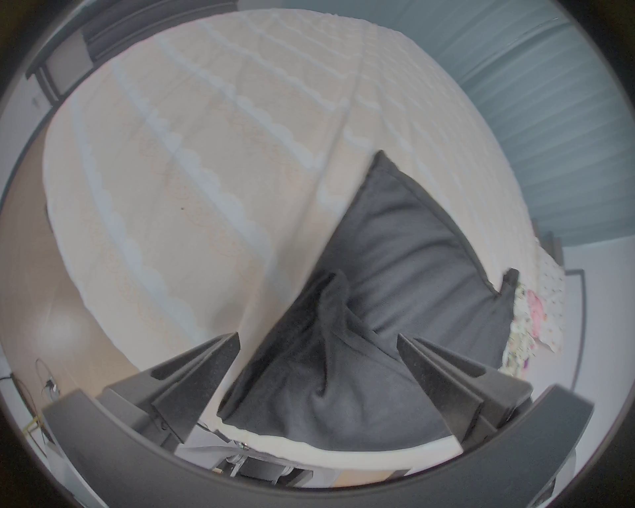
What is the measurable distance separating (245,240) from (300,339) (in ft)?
0.280

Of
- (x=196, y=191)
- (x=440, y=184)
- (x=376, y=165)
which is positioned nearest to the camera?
(x=196, y=191)

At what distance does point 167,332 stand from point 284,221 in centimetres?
12.2

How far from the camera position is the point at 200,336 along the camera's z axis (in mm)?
100

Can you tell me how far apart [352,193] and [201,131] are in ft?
0.486

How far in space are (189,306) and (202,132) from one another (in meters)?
0.143

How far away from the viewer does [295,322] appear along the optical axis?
0.122 metres

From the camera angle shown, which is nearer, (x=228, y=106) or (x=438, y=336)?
(x=228, y=106)

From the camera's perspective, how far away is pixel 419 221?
0.170 meters

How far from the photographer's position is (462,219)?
222 millimetres

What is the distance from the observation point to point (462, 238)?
198 millimetres

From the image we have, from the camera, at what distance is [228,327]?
0.353 ft

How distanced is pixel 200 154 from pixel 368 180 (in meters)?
0.150

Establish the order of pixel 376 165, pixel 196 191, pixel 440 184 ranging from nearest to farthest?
1. pixel 196 191
2. pixel 376 165
3. pixel 440 184

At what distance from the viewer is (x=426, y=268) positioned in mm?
171

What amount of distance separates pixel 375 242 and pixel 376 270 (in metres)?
0.024

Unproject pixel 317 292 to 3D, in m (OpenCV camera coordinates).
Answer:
(0.000, 0.029, 0.127)

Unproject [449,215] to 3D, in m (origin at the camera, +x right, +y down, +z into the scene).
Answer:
(0.177, -0.051, 0.191)

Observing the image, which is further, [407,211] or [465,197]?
[465,197]

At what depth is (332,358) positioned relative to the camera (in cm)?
13.1

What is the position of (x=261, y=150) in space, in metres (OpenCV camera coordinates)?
(-0.047, -0.087, 0.128)

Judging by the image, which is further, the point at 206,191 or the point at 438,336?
the point at 438,336

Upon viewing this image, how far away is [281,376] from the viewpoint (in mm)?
112
